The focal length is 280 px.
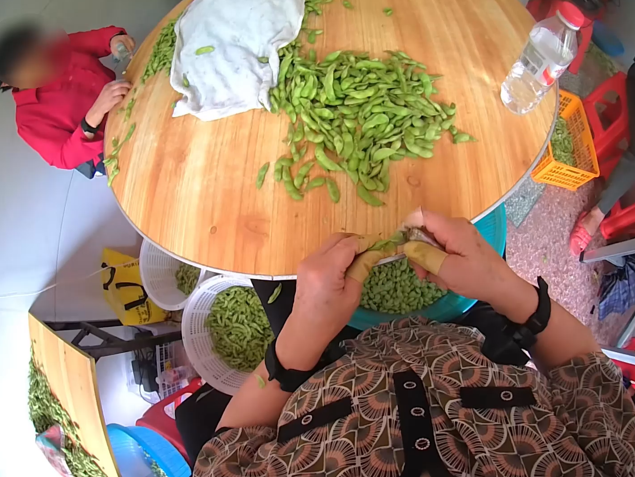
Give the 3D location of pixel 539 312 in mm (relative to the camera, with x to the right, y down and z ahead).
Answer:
(218, 75, 200)

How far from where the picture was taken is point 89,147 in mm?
597

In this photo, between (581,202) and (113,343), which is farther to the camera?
(581,202)

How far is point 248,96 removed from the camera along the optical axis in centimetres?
42.9

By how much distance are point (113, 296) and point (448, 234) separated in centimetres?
123.7

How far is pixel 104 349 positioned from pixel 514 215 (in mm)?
1589

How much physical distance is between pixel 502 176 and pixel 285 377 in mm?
385

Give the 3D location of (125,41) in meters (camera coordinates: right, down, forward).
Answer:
(-0.545, -0.545, 0.480)

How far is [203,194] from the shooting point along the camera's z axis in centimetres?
42.2

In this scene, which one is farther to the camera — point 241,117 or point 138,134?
point 138,134

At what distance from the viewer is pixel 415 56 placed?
382mm

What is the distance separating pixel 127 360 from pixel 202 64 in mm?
1350

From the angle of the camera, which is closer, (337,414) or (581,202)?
(337,414)

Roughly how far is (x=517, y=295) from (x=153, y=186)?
579mm

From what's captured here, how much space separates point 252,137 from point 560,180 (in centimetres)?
134.6

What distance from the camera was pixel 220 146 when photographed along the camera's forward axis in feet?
1.416

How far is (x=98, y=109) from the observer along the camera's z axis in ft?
1.754

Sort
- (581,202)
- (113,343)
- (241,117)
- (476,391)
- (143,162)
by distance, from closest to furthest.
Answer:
(476,391), (241,117), (143,162), (113,343), (581,202)

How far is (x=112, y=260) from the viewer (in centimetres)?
103.5

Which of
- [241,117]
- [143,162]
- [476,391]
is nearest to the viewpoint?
[476,391]

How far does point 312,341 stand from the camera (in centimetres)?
26.6

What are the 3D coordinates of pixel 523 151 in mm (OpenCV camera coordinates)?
(310, -129, 316)

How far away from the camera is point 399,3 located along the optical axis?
416 millimetres
